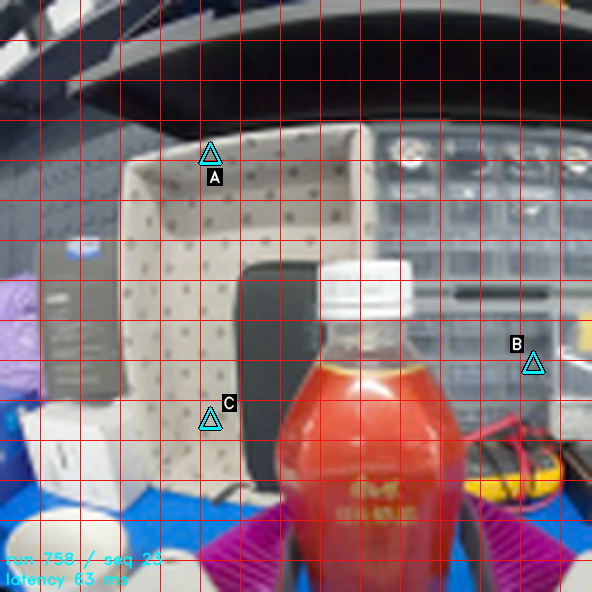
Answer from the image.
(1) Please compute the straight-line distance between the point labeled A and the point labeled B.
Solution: Estimated: 39.5 centimeters.
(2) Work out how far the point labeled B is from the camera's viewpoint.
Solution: Depth: 38.6 centimeters.
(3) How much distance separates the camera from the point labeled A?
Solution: Estimated at 37.9 centimeters.
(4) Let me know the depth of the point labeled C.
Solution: The depth is 47.4 centimeters.
